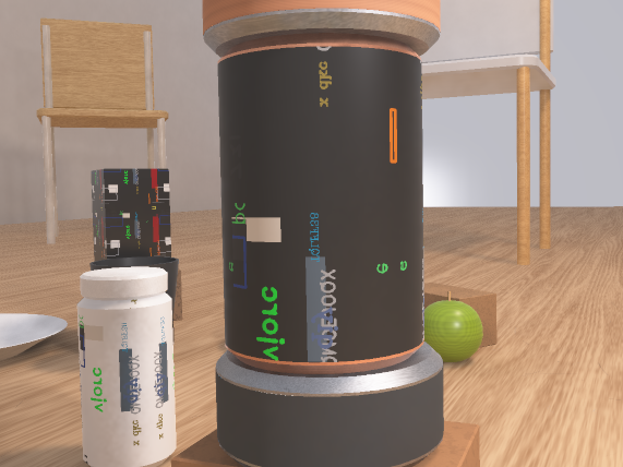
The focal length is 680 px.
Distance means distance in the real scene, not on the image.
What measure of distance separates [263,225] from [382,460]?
0.280ft

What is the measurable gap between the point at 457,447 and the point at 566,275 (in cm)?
114.5

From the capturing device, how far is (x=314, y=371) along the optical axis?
22.0 centimetres

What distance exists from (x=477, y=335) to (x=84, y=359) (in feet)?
1.277

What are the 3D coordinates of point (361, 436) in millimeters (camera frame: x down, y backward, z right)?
(65, -216, 16)

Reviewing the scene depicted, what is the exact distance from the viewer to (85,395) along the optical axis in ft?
1.445

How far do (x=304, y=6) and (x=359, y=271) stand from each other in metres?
0.084

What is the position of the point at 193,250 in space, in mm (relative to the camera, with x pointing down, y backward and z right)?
(49, -1986, -344)

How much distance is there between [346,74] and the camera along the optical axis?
21.1 centimetres

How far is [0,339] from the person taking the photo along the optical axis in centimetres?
83.0

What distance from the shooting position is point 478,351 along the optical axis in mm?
732

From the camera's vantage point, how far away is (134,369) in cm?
43.3

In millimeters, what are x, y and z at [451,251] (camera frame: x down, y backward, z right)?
(48, -1803, 375)

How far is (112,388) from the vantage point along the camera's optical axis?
0.431 m

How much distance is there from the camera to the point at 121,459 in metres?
0.435

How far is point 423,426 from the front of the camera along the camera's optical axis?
0.750 ft
